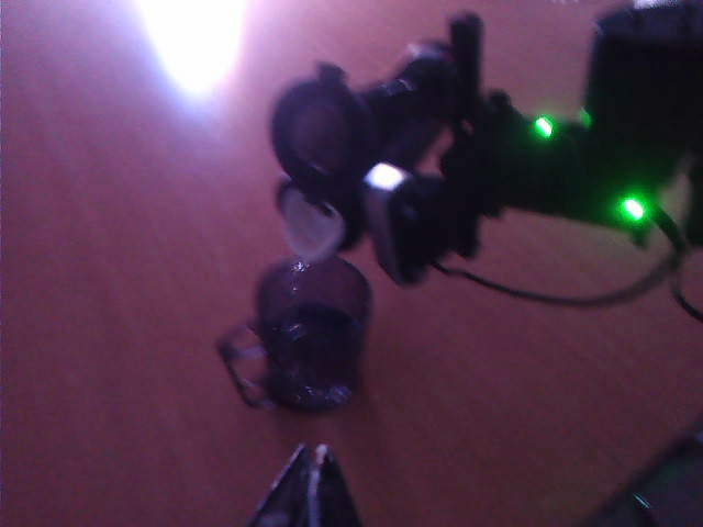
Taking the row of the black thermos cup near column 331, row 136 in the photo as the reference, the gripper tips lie below it.
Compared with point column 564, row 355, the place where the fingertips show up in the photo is lower.
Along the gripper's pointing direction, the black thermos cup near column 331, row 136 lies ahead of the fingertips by 0.11 m.
